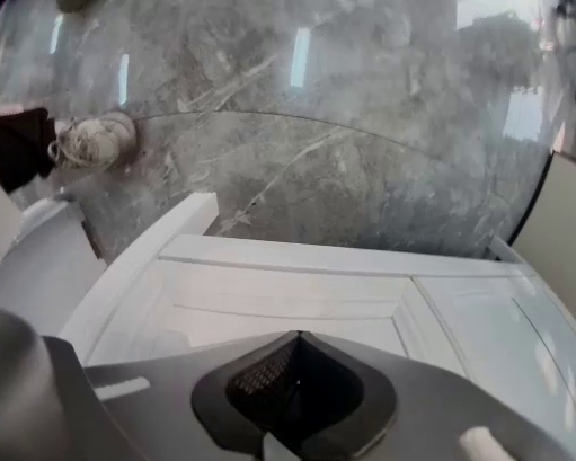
> Which one's further back, the white panel seen at <285, 301> or the spot at pixel <333, 215>?
That's the spot at pixel <333, 215>.
> Along the viewing direction, how far away is the spot at pixel <316, 307>? Round it.
About 5 inches.
> 3.4 inches: is the spot at pixel <325, 308> farther than that from the camera?
Yes
> Am I right that the spot at pixel <437, 114> is closer to the camera than the spot at pixel <461, 256>, or not?
Yes
> How far do you reckon the white panel seen at <285, 301> is from the spot at pixel <437, 114>? Round it.
Around 18 inches.
> In three-dimensional space, how far apart are the spot at pixel <316, 307> and the spot at pixel <384, 140>? Round it.
The distance is about 13 inches.
> What's the camera's distance to the spot at pixel <384, 140>? Round it.
Somewhere near 11 inches.
